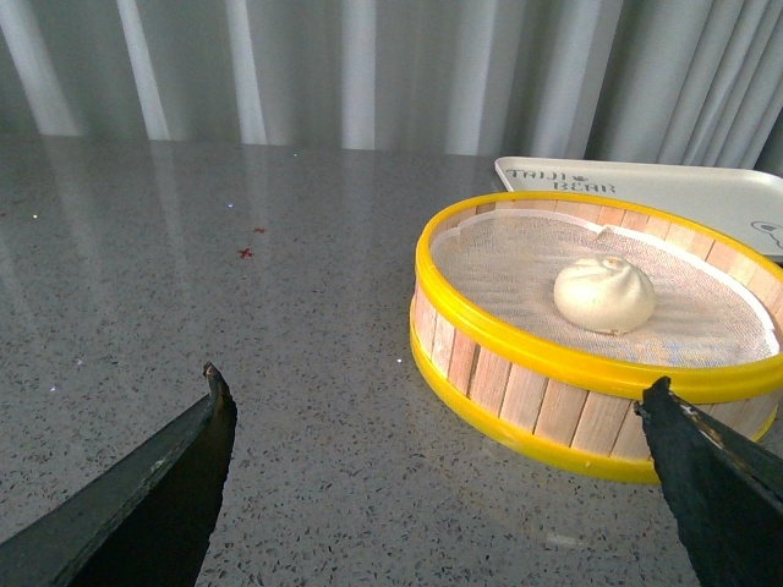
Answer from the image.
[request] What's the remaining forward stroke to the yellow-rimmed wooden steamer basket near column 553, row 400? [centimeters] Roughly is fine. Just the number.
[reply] 9
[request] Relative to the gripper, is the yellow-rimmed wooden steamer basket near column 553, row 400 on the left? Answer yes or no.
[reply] No.
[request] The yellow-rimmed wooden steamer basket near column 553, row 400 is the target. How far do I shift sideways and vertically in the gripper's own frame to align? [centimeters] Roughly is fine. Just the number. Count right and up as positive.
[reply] 6, -8
